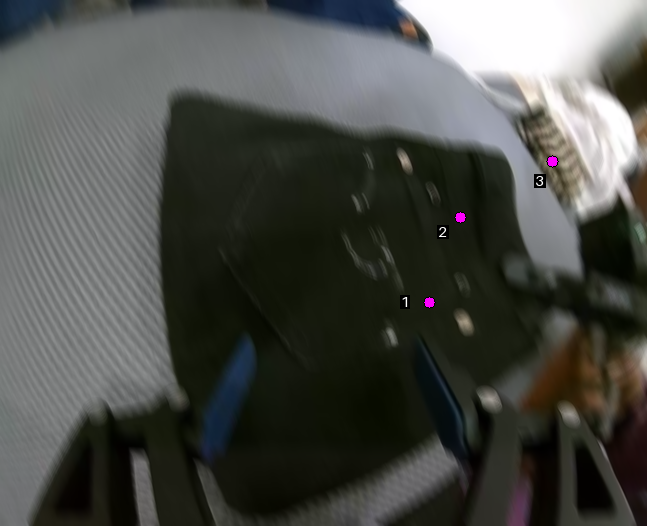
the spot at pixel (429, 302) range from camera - 0.175 m
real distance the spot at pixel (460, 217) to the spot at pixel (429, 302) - 0.081 m
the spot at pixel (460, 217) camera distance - 0.210 m
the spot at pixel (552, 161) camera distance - 0.564 m
